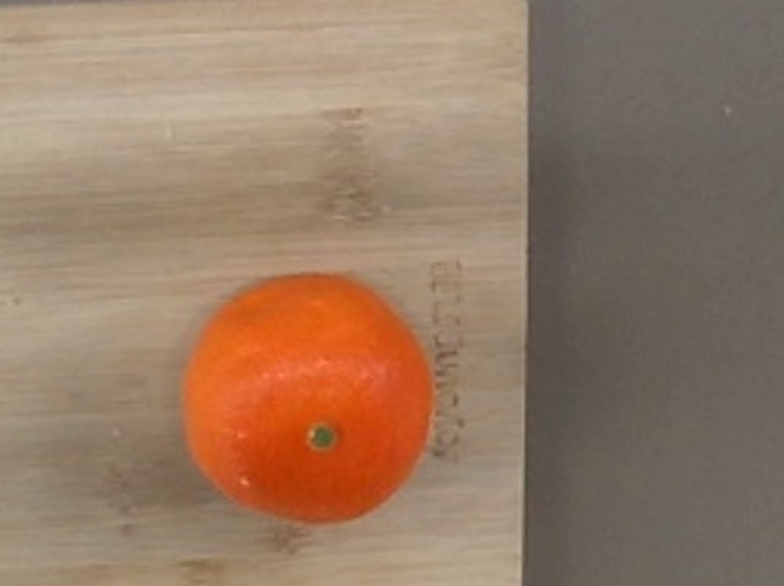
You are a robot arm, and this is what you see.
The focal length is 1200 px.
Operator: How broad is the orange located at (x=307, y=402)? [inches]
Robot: 2.8 in.
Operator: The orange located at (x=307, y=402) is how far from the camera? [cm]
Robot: 33.3 cm.
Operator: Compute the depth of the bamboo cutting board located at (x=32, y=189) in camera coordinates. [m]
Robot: 0.370 m.
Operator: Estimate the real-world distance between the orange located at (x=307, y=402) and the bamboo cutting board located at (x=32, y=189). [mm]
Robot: 111 mm.
